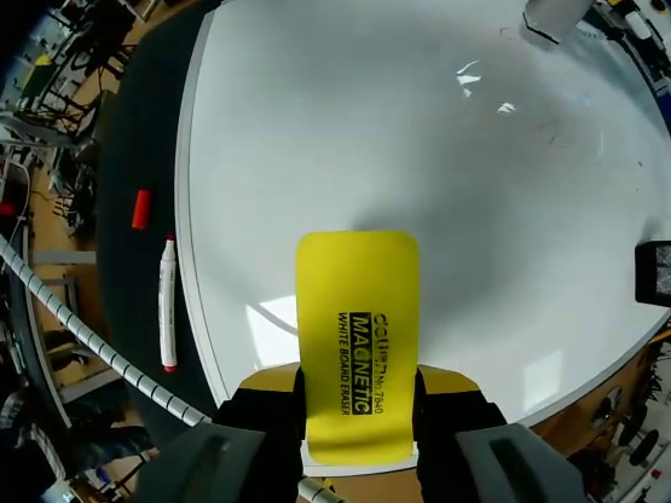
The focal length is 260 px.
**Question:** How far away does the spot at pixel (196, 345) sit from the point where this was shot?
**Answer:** approximately 18.6cm

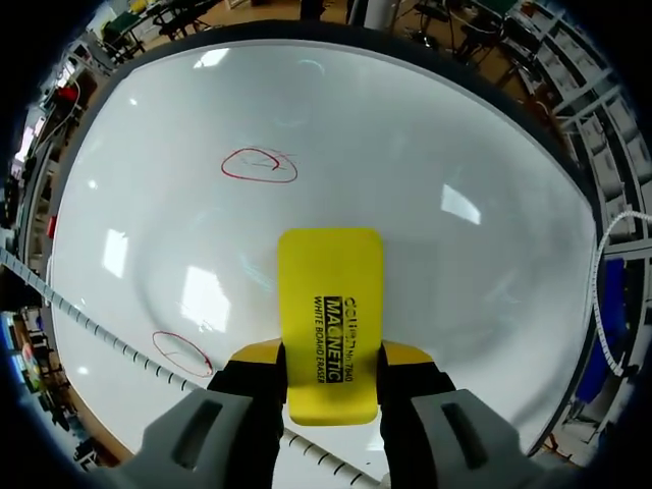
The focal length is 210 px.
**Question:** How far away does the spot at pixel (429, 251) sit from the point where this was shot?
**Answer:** approximately 12.6cm

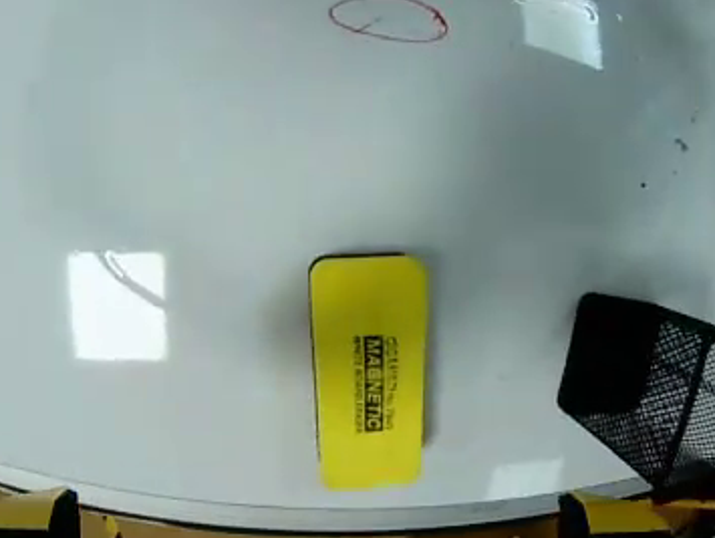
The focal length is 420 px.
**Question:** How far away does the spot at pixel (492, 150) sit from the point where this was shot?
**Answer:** approximately 20.2cm

